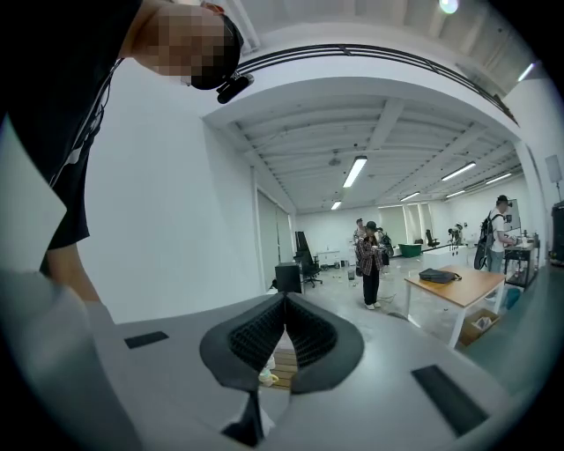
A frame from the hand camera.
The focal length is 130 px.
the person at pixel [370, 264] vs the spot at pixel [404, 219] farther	spot at pixel [404, 219]
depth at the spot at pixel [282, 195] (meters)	3.75
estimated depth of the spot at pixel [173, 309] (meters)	0.59
